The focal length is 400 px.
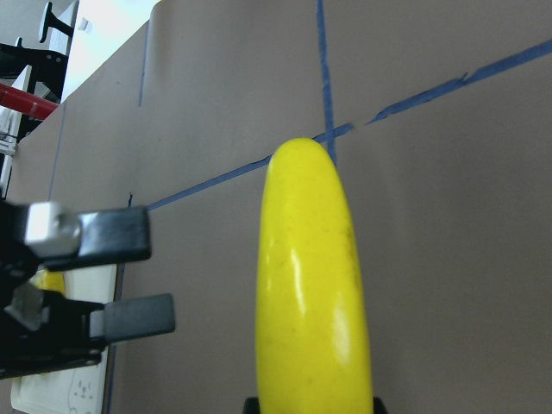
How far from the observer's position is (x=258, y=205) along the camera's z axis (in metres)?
0.445

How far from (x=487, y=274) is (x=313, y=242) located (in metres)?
0.193

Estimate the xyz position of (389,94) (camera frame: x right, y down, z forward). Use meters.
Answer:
(0.102, -0.101, 0.361)

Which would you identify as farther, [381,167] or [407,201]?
[381,167]

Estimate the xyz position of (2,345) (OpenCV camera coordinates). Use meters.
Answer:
(-0.140, 0.071, 0.202)

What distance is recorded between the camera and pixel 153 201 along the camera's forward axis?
1.992ft

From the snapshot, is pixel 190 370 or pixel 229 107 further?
pixel 229 107

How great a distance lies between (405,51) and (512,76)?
9.9 cm

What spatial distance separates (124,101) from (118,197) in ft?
0.666

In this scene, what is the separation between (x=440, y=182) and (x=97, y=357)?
27.4 cm

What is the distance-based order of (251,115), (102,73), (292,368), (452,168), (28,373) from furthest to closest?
(102,73) > (251,115) > (452,168) > (28,373) > (292,368)

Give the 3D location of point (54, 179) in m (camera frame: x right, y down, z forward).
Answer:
(-0.531, -0.062, 0.952)

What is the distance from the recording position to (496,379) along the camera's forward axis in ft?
0.843

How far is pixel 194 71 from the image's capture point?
609mm

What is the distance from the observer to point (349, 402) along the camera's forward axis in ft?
0.390

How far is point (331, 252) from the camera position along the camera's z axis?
0.137m

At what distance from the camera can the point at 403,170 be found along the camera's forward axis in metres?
0.335

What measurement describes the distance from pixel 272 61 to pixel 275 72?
0.70 inches

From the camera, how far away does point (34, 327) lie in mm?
213

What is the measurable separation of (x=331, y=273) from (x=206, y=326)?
363mm

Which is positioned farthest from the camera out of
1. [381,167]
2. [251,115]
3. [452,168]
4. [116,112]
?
[116,112]

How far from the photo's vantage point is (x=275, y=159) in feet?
0.564

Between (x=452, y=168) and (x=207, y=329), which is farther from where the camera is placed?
(x=207, y=329)
